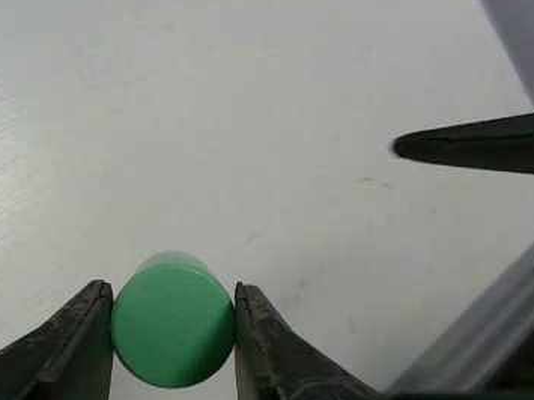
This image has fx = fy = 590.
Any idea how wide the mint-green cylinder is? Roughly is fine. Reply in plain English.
The physical width of the mint-green cylinder comes out to 1 inch.
